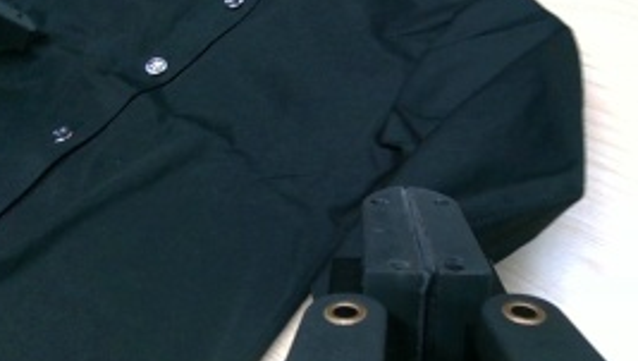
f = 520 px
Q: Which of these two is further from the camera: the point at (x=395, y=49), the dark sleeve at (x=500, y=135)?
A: The point at (x=395, y=49)
